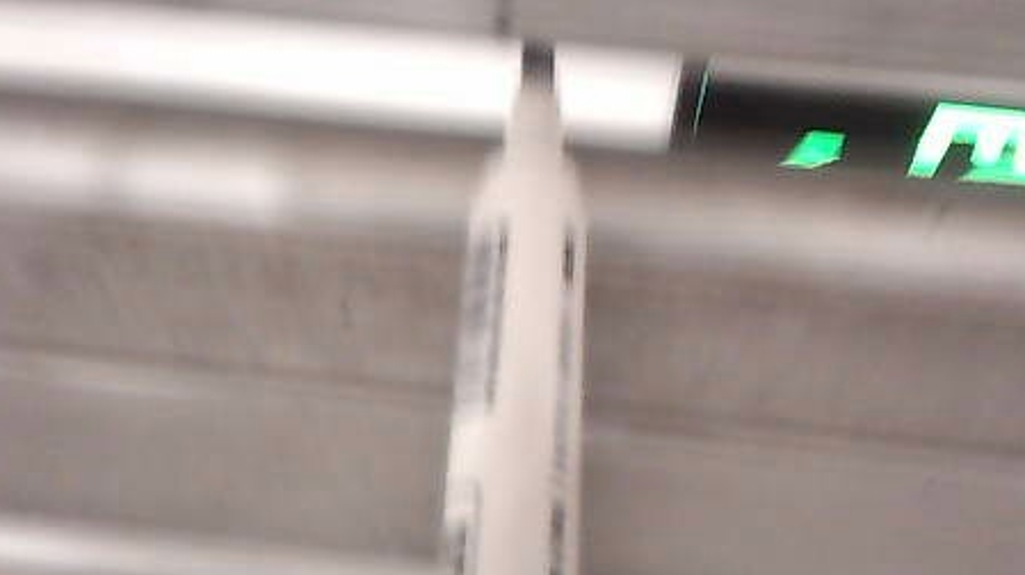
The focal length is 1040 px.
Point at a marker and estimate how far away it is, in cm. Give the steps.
Pixel: (510, 503)
Endpoints: (445, 475), (581, 485)
Span in the image = √((581 - 445)² + (485 - 475)²) = 136 px
True span ≈ 1.5 cm
Distance from the camera = focal length × true span / span in the image = 1040 × 1.5 / 136 = 11.5 cm
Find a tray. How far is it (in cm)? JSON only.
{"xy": [133, 42], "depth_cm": 14.3}
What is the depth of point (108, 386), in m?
0.140
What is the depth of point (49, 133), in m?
0.154
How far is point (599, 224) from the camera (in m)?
0.145
